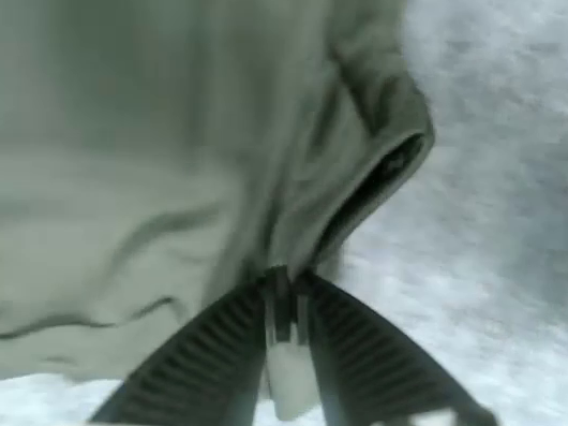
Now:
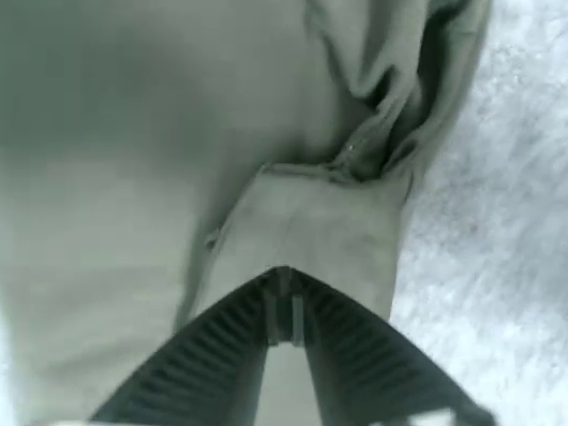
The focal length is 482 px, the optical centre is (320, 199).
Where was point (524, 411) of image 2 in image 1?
hidden
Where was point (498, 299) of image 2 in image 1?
[430, 241]
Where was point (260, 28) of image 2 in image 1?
out of view
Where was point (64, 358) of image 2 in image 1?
out of view
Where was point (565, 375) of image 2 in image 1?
[507, 354]
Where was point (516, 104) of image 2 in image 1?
out of view
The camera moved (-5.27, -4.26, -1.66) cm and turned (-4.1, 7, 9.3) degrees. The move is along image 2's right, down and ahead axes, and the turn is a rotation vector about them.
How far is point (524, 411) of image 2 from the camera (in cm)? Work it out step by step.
Match in image 1: hidden, so can't triangulate
Depth by eye ≈ 22.5 cm
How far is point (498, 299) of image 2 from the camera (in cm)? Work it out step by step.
Match in image 1: (430, 241)
Lens distortion: small
Corrected for the turn = (430, 241) rotated by (4.1, -7, -9.3) degrees = (372, 193)
Shift in x = 372 − 498 = -126 px
Pixels from centre = 372 − 320 = 52 px
Depth = (focal length × move right − pixels from centre × move ahead) / shift = (482 × (-5.27) − 52 × (-1.66)) / (-126) = (-2540.14 − (-86.32)) / (-126) = -2453.82 / (-126) = 19.5 cm
